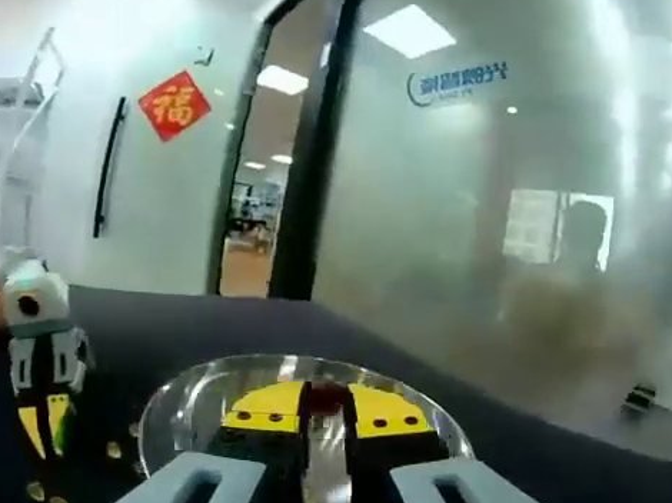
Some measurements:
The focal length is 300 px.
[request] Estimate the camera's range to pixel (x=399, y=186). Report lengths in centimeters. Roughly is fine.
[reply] 63 centimeters.
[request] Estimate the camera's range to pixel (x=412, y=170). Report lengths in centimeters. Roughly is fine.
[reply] 60 centimeters.
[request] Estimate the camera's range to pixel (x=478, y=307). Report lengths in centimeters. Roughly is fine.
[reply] 47 centimeters.
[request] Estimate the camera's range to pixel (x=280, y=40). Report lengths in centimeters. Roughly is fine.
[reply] 144 centimeters.
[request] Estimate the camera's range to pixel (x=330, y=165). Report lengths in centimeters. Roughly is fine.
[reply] 83 centimeters.
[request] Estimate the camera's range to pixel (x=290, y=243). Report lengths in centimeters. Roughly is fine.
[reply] 87 centimeters.
